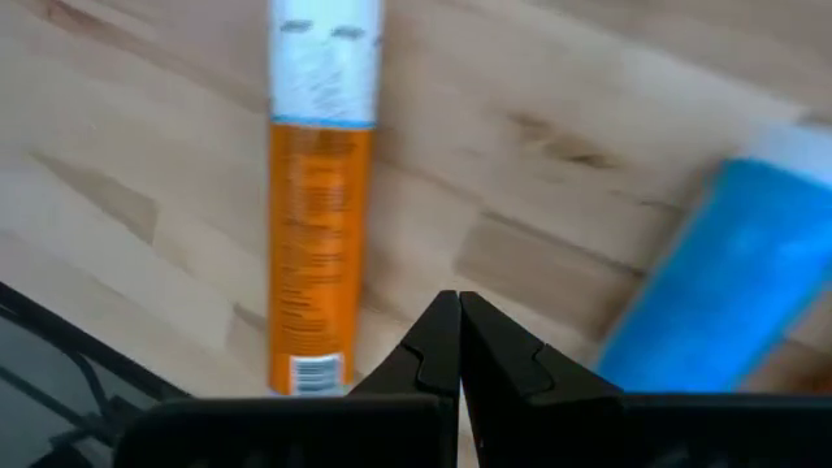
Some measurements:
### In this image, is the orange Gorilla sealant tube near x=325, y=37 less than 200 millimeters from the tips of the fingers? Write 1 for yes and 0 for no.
1

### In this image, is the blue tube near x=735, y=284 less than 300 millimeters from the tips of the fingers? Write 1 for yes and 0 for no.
1

